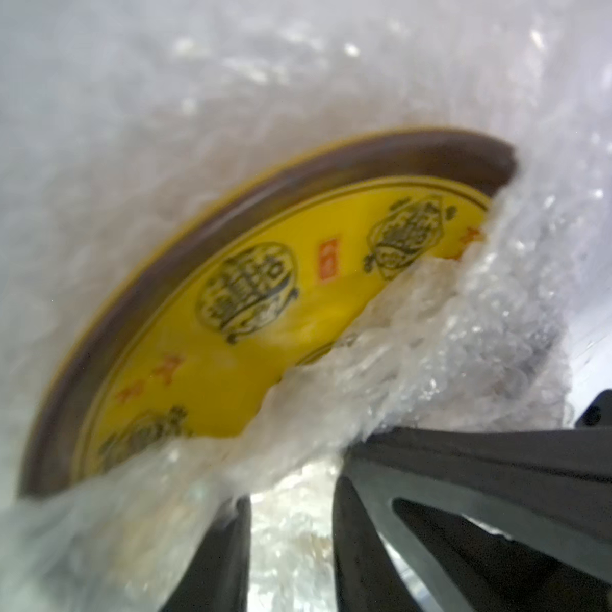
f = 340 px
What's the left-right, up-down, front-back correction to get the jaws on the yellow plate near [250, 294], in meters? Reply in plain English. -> Head 0.010m to the left, 0.058m up and 0.001m forward.
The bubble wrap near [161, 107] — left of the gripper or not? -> Yes
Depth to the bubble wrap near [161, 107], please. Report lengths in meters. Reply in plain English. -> I'd estimate 0.052m.
